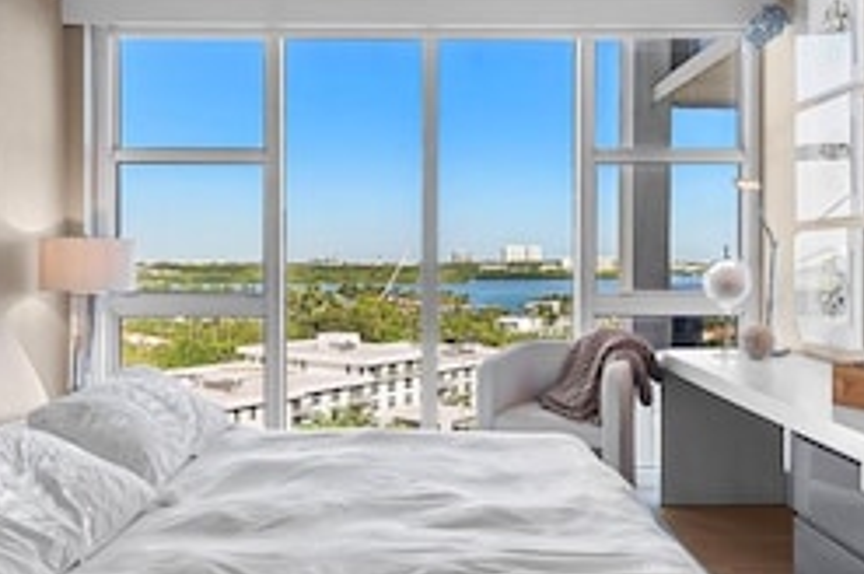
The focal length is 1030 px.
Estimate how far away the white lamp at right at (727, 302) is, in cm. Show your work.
Edges: (735, 257), (735, 337)
Actual size ≈ 37.1 cm
Apparent size = 337 − 257 = 80 px
Depth = focal length × actual size / apparent size = 1030 × 37.1 / 80 = 477.7 cm
